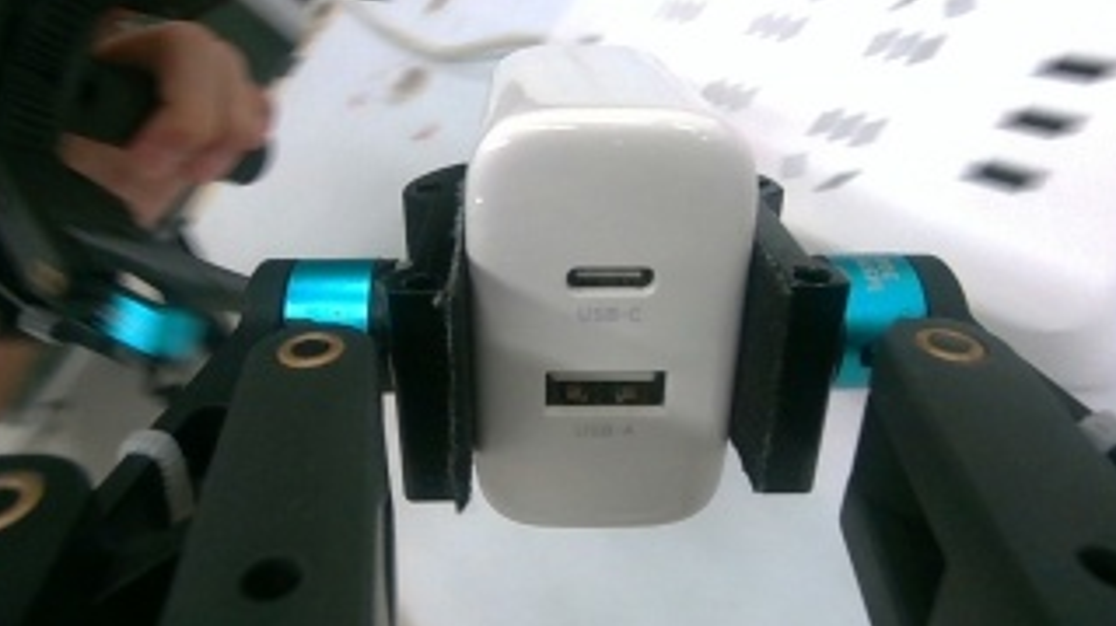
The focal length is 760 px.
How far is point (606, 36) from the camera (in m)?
0.275
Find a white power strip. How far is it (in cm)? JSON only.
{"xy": [995, 106], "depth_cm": 16.7}
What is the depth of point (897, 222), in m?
0.170
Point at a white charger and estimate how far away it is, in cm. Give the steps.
Position in the image: (610, 204)
Endpoints: (474, 285), (743, 285)
Size in pixels = 743 - 474 = 269 px
Actual size: about 3.1 cm
Depth = focal length * actual size / size in pixels = 760 * 3.1 / 269 = 8.8 cm
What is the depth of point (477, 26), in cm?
41.3
